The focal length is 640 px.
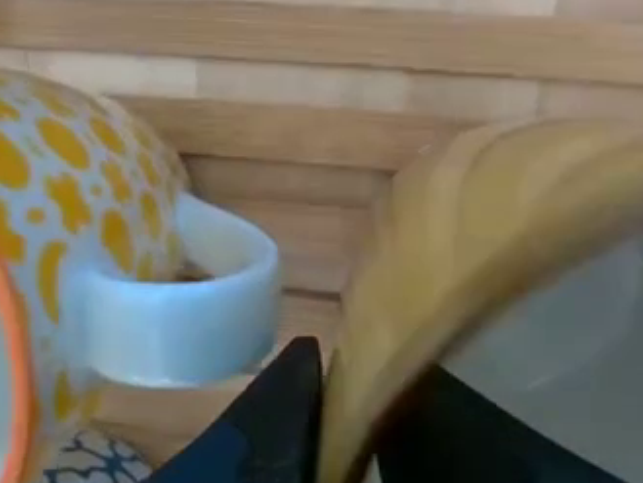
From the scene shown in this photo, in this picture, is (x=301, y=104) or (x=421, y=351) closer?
(x=421, y=351)

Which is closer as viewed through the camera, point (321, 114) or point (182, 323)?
point (182, 323)

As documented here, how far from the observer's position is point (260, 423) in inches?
2.81

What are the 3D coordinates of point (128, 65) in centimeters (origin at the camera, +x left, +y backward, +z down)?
(5.8, -18.6, -5.3)

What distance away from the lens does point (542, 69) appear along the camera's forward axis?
0.173m

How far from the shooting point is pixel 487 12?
172mm

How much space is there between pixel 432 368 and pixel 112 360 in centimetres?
4.7

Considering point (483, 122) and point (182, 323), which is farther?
point (483, 122)

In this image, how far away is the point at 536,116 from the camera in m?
0.175

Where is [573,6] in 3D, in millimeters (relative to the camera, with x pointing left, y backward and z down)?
(-66, -170, -61)

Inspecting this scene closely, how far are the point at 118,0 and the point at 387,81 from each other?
0.082 m

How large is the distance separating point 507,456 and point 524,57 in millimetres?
134

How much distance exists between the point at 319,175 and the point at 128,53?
0.068m

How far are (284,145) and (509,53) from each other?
66 mm

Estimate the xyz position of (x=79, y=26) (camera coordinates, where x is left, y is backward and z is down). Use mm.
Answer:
(73, -186, -64)

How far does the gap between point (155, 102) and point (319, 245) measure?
0.065 meters

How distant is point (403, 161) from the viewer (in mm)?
183

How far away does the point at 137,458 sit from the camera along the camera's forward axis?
0.203 m

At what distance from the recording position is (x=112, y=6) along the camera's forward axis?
0.183 meters

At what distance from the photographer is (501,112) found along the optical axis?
177 mm

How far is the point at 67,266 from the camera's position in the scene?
3.62 inches
